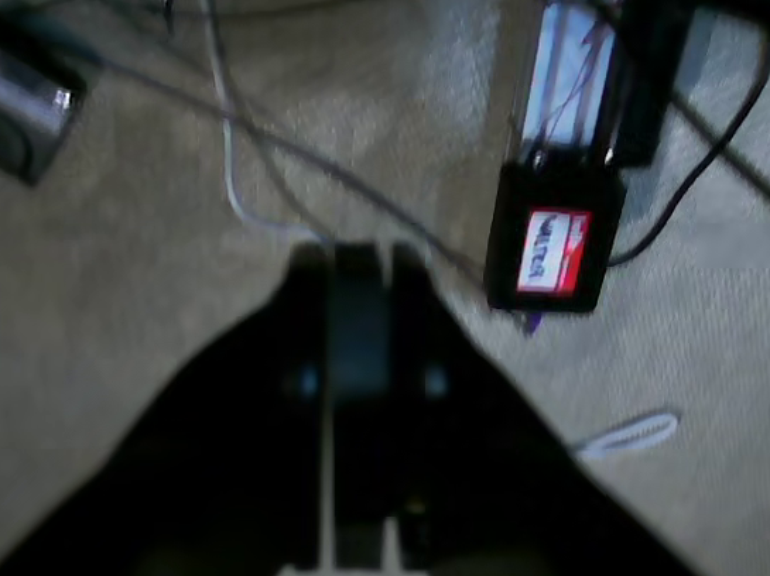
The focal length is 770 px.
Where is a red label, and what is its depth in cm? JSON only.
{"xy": [554, 254], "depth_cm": 67.1}
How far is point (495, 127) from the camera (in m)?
0.68
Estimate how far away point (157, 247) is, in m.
0.76
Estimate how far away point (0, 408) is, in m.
0.88
